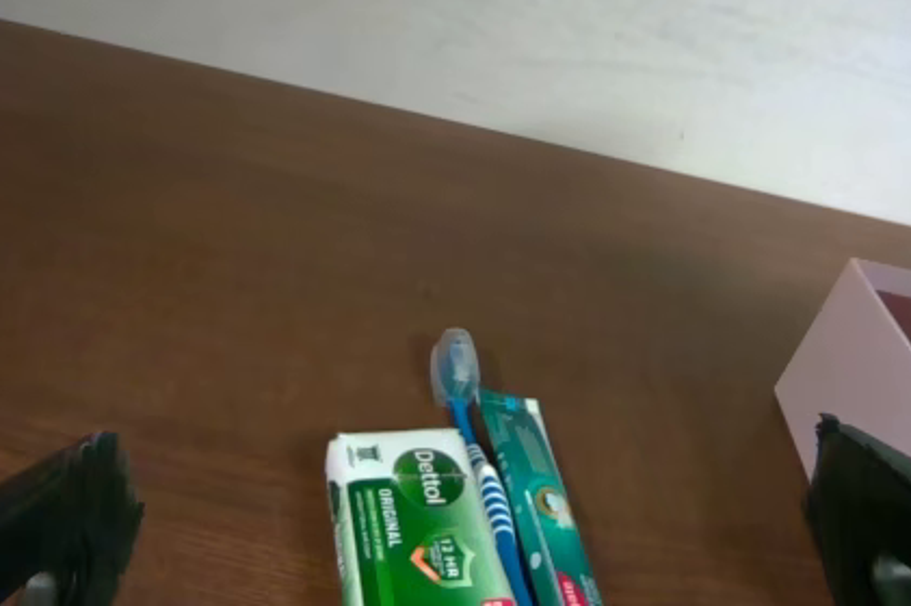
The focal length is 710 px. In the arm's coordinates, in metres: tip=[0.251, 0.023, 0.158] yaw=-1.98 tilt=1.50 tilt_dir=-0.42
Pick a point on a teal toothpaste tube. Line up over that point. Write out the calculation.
Teal toothpaste tube: pixel (550, 542)
Spot straight below the gripper: below the image
Offset right in the image ≈ 0.060 m
Offset up in the image ≈ 0.099 m
Image right, in the arm's axes = (cos(yaw), sin(yaw)) = (cos(-1.98), sin(-1.98)) = (-0.398, -0.917)
Image up, in the arm's axes = (-sin(yaw), cos(yaw)) = (0.917, -0.398)
Move = offset right × image right + offset up × image up = 0.060 × (-0.398, -0.917) + 0.099 × (0.917, -0.398) = (0.067, -0.094) m
Goal = tip + move = (0.251, 0.023) + (0.067, -0.094) = (0.318, -0.071) m
Length of the move = √(0.067² + (-0.094)²) = 0.115 m
Lined up already (within 0.02 m)? 0.115 ≥ 0.02, so no
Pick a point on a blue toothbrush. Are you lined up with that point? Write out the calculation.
Blue toothbrush: pixel (455, 369)
Spot straight below the gripper: below the image
Offset right in the image ≈ 0.021 m
Offset up in the image ≈ 0.183 m
Image right, in the arm's axes = (cos(yaw), sin(yaw)) = (cos(-1.98), sin(-1.98)) = (-0.398, -0.917)
Image up, in the arm's axes = (-sin(yaw), cos(yaw)) = (0.917, -0.398)
Move = offset right × image right + offset up × image up = 0.021 × (-0.398, -0.917) + 0.183 × (0.917, -0.398) = (0.159, -0.092) m
Goal = tip + move = (0.251, 0.023) + (0.159, -0.092) = (0.410, -0.069) m
Length of the move = √(0.159² + (-0.092)²) = 0.184 m
Lined up (within 0.02 m)? 0.184 ≥ 0.02, so no
